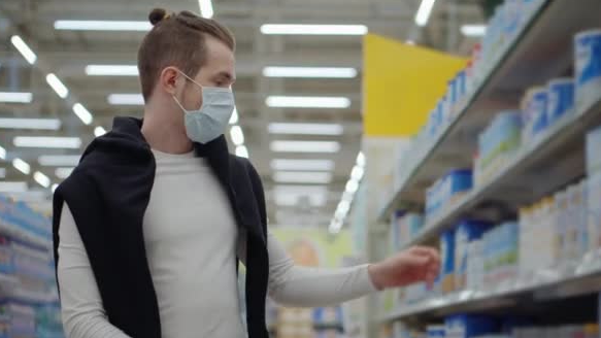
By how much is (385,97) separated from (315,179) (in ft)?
47.1

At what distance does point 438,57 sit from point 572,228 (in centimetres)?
419

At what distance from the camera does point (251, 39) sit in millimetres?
14292

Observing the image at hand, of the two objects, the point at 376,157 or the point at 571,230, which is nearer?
the point at 571,230

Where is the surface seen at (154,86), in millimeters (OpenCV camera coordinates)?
(-306, -174, 1983)

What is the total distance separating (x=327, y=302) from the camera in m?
2.07

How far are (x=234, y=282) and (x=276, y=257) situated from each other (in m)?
0.20

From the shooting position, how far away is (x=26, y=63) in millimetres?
4182

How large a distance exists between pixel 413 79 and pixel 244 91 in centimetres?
1064

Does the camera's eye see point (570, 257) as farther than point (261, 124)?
No

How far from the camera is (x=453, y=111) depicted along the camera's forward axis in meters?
4.00

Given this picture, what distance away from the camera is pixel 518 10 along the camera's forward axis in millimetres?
3025

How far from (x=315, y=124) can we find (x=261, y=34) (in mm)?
3474

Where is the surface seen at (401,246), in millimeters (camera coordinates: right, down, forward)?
(625, 481, 5862)

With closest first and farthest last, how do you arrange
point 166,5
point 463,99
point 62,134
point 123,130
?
point 123,130 → point 463,99 → point 62,134 → point 166,5

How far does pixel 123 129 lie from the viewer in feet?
6.26

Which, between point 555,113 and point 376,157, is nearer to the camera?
point 555,113

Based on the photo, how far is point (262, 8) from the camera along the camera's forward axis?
11855 millimetres

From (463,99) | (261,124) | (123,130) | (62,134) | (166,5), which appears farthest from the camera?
(261,124)

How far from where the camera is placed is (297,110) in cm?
1731

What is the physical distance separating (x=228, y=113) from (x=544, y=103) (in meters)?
1.22

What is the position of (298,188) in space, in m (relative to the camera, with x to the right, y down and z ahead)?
(-0.05, 0.45, 22.12)

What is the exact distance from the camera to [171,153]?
1.99m
